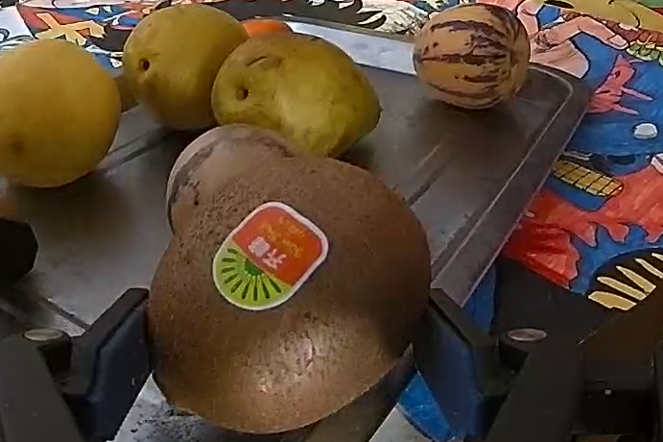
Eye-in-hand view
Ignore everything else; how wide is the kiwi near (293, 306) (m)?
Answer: 0.05 meters
